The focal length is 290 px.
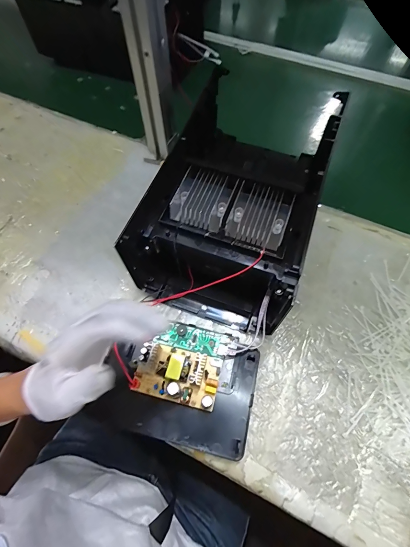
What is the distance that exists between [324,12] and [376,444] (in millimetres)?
1327

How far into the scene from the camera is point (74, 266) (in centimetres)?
45.9

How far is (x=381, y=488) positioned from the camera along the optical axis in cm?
31.7

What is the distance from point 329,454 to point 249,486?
98mm

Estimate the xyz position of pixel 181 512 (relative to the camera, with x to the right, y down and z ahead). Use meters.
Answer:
(-0.035, 0.356, 0.434)

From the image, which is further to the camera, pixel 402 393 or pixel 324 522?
pixel 402 393

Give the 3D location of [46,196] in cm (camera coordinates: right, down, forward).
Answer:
(-27.6, -13.4, 50.7)

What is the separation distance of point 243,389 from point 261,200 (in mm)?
231

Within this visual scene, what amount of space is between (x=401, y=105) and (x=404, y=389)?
0.677 m

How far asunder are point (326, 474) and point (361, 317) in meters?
0.200

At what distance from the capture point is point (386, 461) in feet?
1.075

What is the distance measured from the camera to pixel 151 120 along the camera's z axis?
0.483 meters

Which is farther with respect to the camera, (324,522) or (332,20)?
(332,20)

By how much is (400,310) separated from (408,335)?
35mm

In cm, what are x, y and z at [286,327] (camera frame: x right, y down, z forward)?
(11.2, 7.5, 40.1)

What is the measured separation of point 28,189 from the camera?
517 millimetres

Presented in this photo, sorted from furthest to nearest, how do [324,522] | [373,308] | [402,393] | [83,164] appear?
[83,164]
[373,308]
[402,393]
[324,522]

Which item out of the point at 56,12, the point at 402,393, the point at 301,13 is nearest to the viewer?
the point at 402,393

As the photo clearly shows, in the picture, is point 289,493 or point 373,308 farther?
point 373,308

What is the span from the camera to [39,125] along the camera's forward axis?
0.605 metres

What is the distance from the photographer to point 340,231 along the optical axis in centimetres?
46.3

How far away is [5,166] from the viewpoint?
1.839 feet

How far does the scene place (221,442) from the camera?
33.0cm
